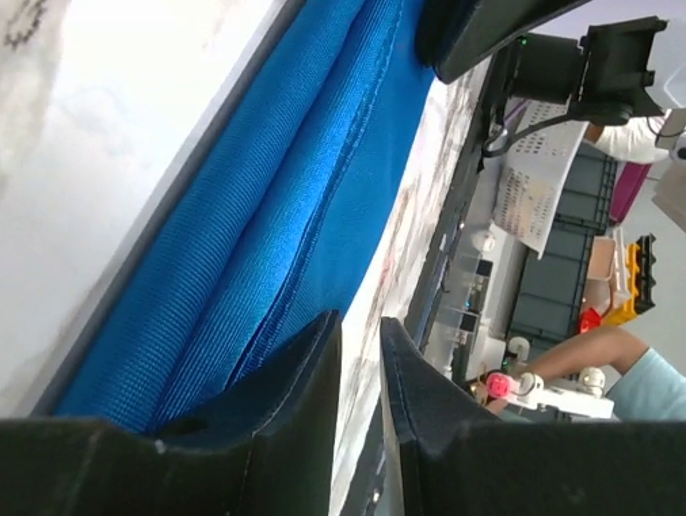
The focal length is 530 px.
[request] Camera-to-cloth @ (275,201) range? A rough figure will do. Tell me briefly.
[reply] Measured from the camera, the cloth @ (275,201) is 4 inches away.
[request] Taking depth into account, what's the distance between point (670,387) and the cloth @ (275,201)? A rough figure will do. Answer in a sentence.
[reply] As the crow flies, point (670,387) to the cloth @ (275,201) is 39 inches.
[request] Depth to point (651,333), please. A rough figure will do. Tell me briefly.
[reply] Measured from the camera, point (651,333) is 98 inches away.
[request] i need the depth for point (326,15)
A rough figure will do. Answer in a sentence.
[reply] From the look of it, point (326,15) is 4 inches from the camera.
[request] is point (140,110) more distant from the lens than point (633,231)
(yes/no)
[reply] No
